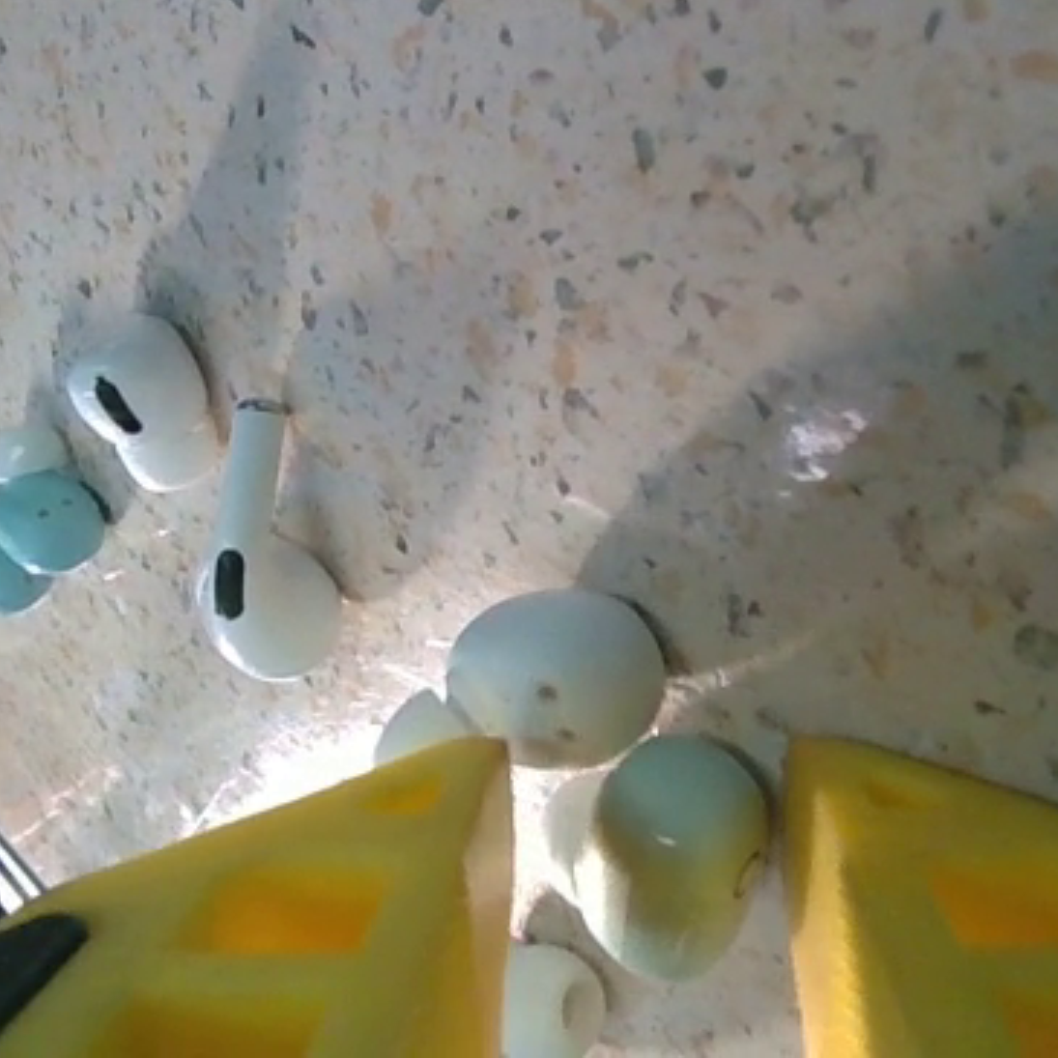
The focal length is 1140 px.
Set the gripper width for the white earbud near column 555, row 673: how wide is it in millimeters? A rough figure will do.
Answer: 19 mm
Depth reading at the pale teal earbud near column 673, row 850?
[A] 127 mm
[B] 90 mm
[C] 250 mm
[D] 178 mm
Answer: B
